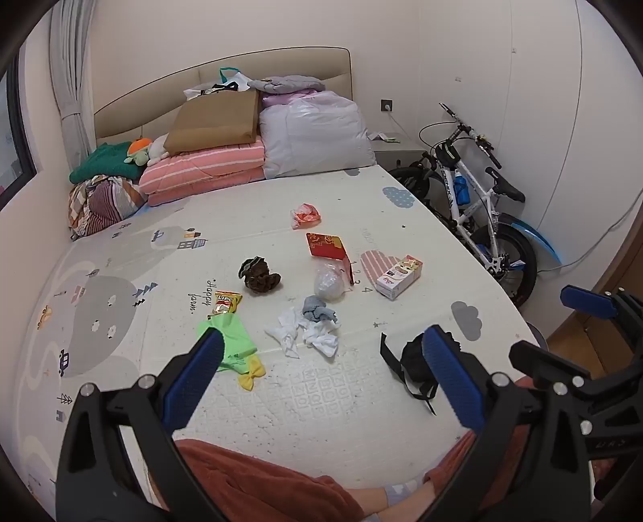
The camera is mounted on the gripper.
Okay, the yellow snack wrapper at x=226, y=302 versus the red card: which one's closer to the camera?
the yellow snack wrapper
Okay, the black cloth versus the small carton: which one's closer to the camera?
the black cloth
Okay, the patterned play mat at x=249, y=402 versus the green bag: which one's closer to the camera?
the patterned play mat
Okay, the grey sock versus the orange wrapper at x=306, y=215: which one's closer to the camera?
the grey sock
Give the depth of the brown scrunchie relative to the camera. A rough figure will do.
54 centimeters
